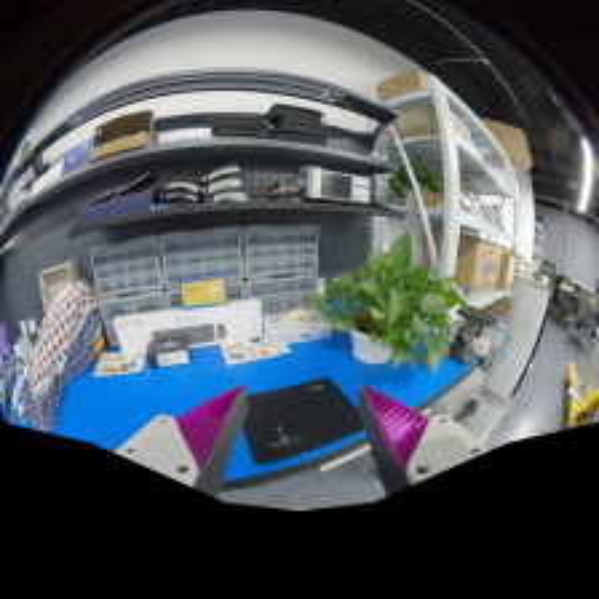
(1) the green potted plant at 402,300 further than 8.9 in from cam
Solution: yes
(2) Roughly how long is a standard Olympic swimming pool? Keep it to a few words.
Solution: 50 metres
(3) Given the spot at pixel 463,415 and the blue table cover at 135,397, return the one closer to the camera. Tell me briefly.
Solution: Going with the blue table cover at 135,397.
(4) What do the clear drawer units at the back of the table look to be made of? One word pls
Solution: Plastic
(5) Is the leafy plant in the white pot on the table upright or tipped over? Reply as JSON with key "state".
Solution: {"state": "upright"}
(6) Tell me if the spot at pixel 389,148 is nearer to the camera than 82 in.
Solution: yes
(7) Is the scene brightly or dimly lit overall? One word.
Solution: Brightly
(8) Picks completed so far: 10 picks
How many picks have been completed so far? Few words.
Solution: 10 picks
